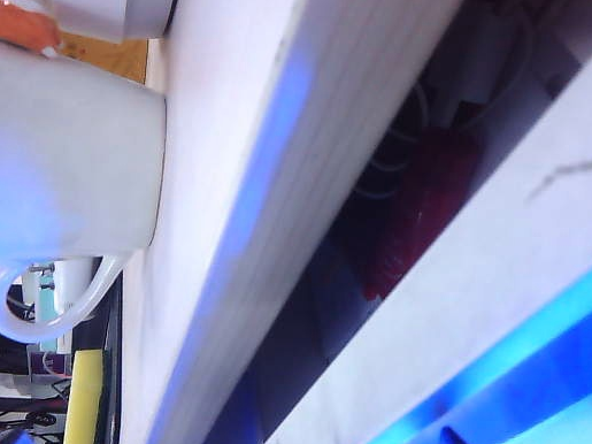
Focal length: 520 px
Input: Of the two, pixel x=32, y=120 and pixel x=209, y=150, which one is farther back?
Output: pixel x=32, y=120
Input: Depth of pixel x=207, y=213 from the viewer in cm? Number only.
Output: 12.8
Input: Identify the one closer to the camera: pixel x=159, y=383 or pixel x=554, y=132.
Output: pixel x=554, y=132
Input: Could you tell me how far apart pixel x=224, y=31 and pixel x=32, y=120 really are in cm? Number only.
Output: 11.5
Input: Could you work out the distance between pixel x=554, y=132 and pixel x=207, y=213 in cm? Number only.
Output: 8.3
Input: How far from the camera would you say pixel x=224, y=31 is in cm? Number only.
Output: 12.4
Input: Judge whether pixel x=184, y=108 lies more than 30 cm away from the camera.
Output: No.
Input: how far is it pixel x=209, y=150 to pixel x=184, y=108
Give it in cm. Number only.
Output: 5.7
